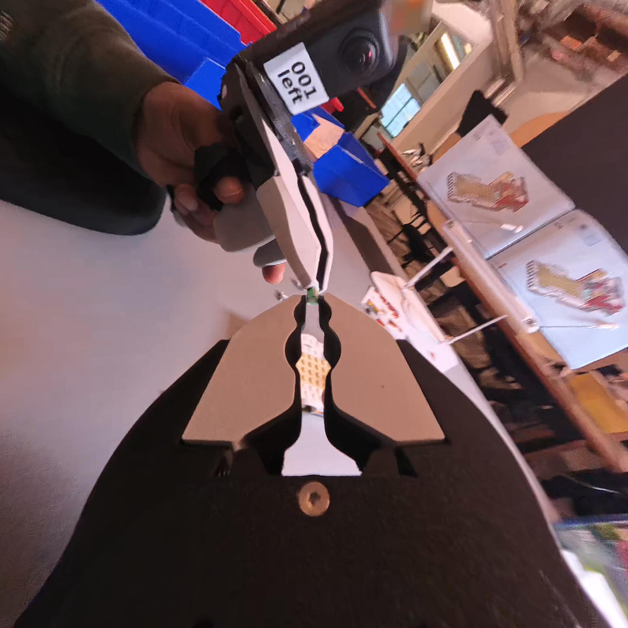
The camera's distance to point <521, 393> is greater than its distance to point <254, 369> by 1995mm.
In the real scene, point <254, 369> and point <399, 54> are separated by 3751mm, point to point.
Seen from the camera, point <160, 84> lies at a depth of 172mm.
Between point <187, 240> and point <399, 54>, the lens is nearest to point <187, 240>.
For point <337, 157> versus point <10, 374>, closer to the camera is point <10, 374>.
